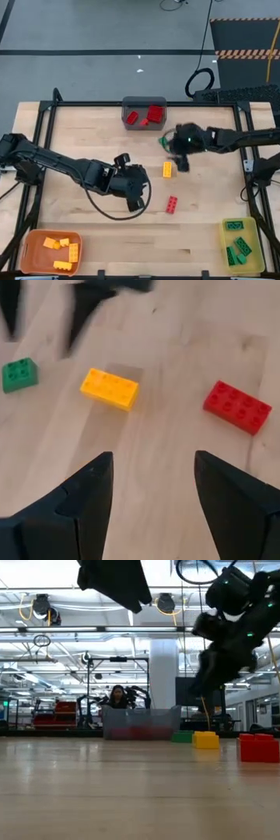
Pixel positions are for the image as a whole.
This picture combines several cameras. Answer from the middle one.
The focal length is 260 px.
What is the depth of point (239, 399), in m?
0.28
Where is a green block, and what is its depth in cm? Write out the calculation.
Location: (20, 374)
Edges: (2, 379), (37, 369)
Span in pixels = sqrt((37 - 2)**2 + (379 - 369)**2) = 36 px
Real span ~ 4.6 cm
Distance from the camera = focal length * real span / span in pixels = 260 * 4.6 / 36 = 33.2 cm
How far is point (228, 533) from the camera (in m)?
0.08
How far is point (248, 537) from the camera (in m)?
0.07
